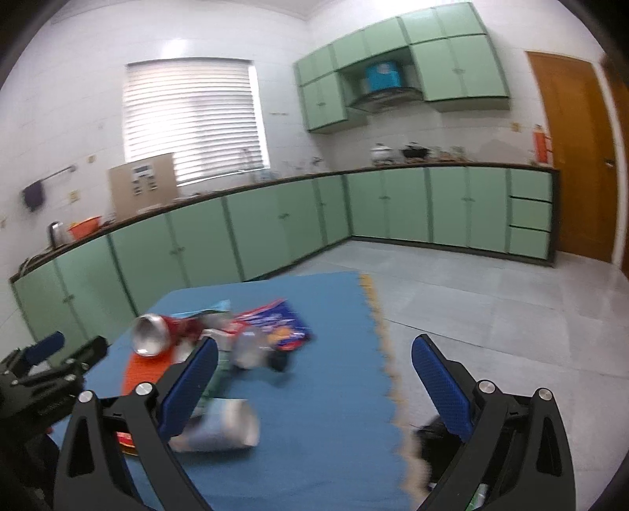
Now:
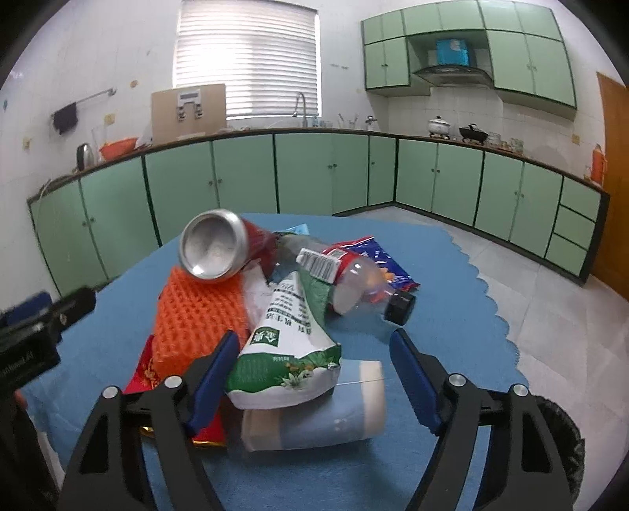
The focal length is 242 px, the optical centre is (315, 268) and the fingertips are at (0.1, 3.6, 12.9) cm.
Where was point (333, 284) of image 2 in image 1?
[231, 351]
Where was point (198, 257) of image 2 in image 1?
[140, 344]
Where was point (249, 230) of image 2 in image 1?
[167, 323]
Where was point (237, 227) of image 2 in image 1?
[158, 324]
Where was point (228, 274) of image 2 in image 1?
[162, 352]
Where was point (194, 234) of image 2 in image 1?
[136, 329]
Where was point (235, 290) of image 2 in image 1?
[169, 361]
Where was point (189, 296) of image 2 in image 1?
[141, 368]
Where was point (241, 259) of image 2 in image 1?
[167, 342]
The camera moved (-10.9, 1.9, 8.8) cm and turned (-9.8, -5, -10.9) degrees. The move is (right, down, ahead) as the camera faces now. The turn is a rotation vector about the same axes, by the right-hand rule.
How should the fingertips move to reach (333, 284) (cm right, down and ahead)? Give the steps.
Match in image 1: (231, 351)
Lens distortion: too large to triangulate
Estimated depth ≈ 20.6 cm
Right of the camera = (x − centre x) × depth / focal length = (333 − 315) × 20.6 / 242 = 1.5 cm
Down from the camera = (y − centre y) × depth / focal length = (284 − 268) × 20.6 / 242 = 1.4 cm
Offset = (right, down, depth) − fingertips = (1.5, 1.4, 20.6) − (0.1, 3.6, 12.9) = (1.4, -2.2, 7.7) cm
Between the fingers? no
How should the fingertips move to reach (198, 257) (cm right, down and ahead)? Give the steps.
Match in image 1: (140, 344)
Lens distortion: too large to triangulate
Estimated depth ≈ 15.8 cm
Right of the camera ≈ -8.3 cm
Down from the camera ≈ -0.8 cm
Offset = (right, down, depth) − fingertips = (-8.3, -0.8, 15.8) − (0.1, 3.6, 12.9) = (-8.4, -4.4, 2.9) cm
Between the fingers? no
